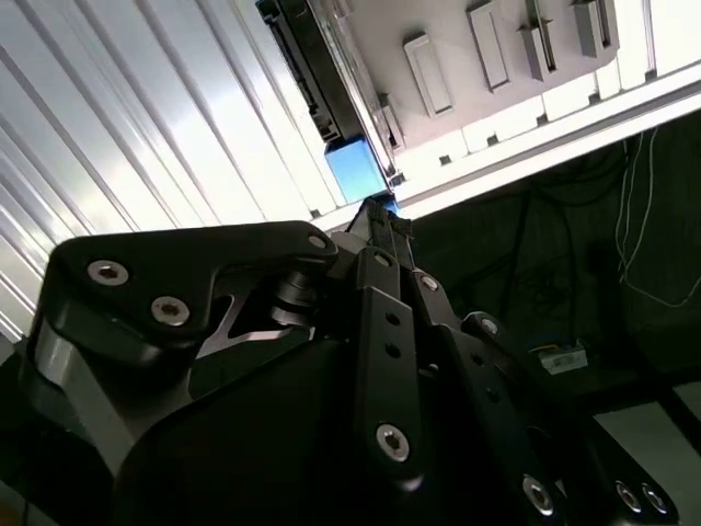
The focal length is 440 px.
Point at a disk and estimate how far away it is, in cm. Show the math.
Position in the image: (354, 169)
Opposite edges: (335, 178), (374, 161)
Apparent span = √((374 - 335)² + (178 - 161)²) = 43 px
True span ≈ 1.9 cm
Distance = focal length × true span / apparent span = 440 × 1.9 / 43 = 19.4 cm
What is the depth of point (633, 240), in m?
1.28
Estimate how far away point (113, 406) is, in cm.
6.5
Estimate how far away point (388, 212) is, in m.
0.17
